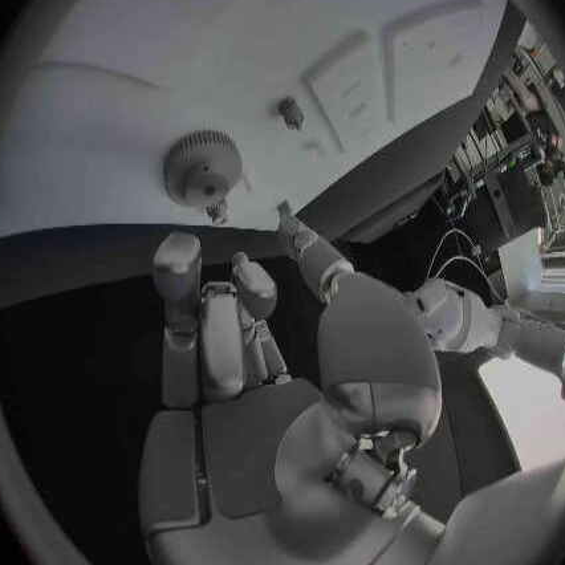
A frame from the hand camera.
the depth at the small gear at column 202, row 163 (millimetres)?
Answer:
105 millimeters.
camera to the short peg at column 291, row 112 distance pls
In millimetres, please.
Answer:
102 millimeters.
What distance is point column 134, row 200 from the camera at (millimetres)?
Answer:
113 millimeters.
For my depth test, please say which of point column 296, row 110 and point column 284, row 154 is the farther object.
Answer:
Point column 284, row 154.
Give the depth of point column 277, row 210 relative to the camera. In millimetres, please.
Answer:
253 millimeters.
What distance is point column 277, row 166 from the camera at (millimetres)?
Answer:
170 millimeters.
What depth would a depth sensor at the camera report for point column 337, row 159 (millimetres)?
Answer:
201 millimeters.
Estimate the camera's range to point column 337, row 146. In millimetres, please.
Answer:
175 millimeters.
